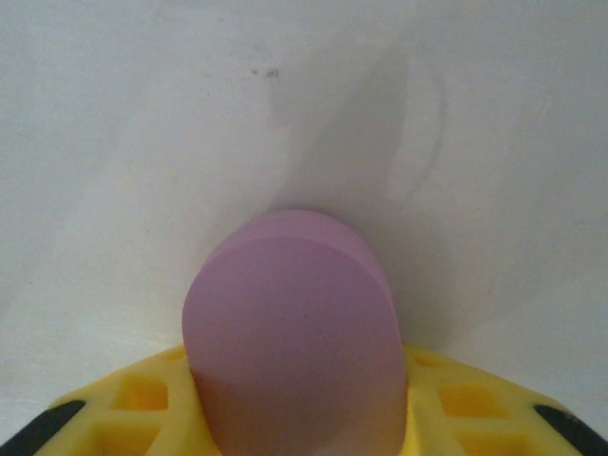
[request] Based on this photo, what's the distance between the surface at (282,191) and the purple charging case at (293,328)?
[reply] 3.1 cm
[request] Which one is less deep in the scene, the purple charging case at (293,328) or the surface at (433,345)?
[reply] the purple charging case at (293,328)
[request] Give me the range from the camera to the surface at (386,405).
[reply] 6.8 cm
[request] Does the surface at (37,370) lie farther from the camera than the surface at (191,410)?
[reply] yes
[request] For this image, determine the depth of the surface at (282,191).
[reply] 8.2 cm
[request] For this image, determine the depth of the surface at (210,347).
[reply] 6.7 cm
